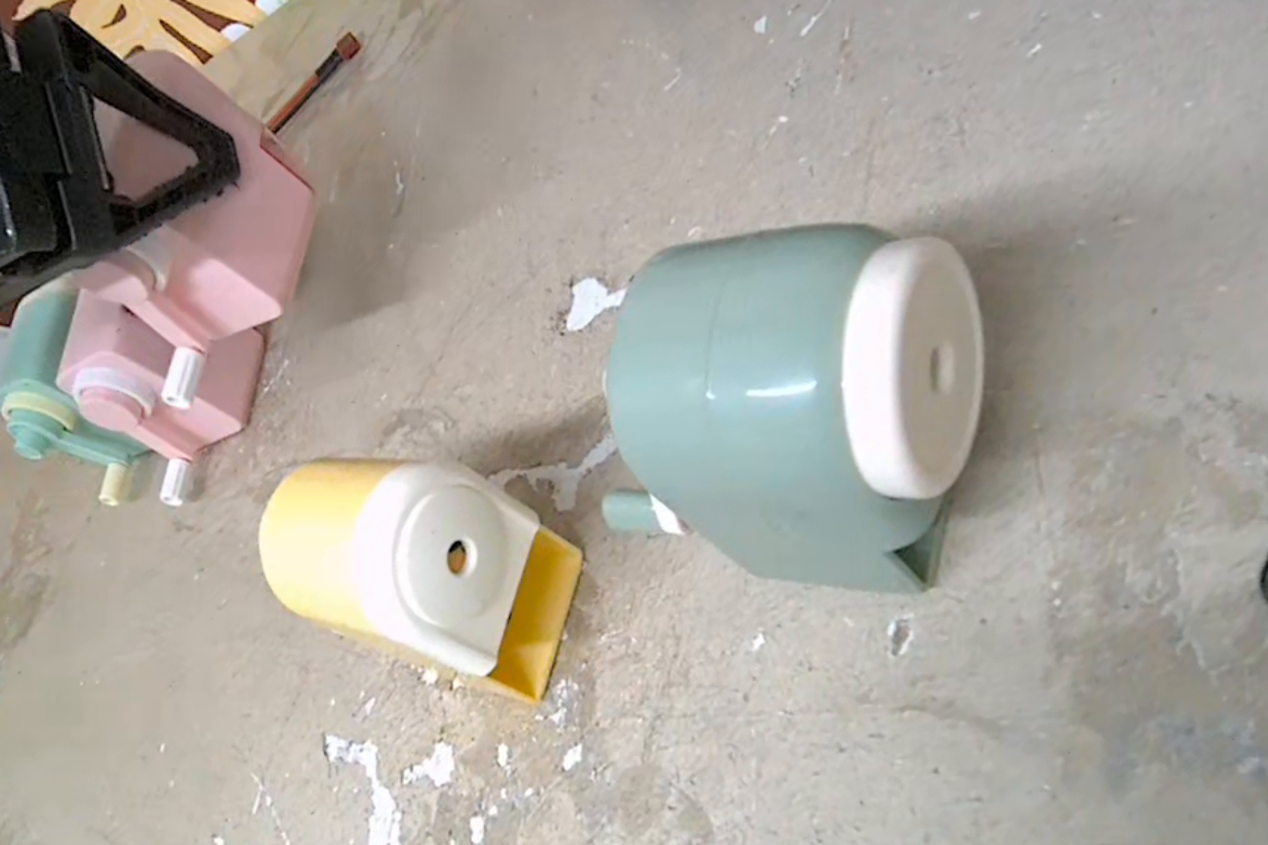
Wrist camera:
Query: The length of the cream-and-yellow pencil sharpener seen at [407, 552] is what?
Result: The overall length of the cream-and-yellow pencil sharpener seen at [407, 552] works out to 99 mm.
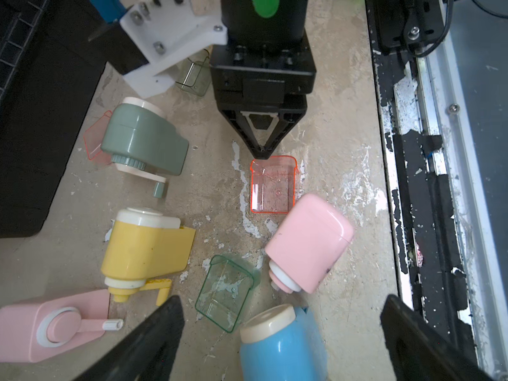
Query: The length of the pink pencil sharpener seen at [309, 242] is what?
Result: The overall length of the pink pencil sharpener seen at [309, 242] works out to 80 mm.
